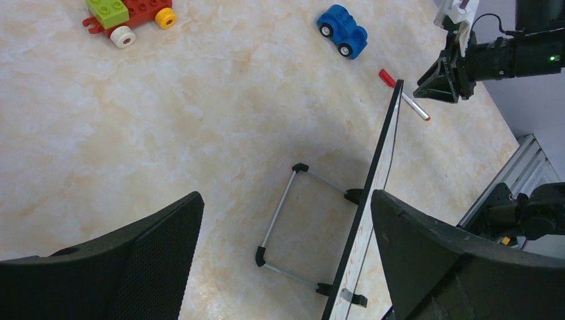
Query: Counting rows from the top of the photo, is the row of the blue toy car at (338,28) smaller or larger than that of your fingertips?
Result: smaller
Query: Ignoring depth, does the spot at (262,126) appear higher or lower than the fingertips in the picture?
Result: higher
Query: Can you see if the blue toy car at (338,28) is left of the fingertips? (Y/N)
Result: N
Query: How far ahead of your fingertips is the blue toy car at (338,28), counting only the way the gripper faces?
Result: 16.4 in
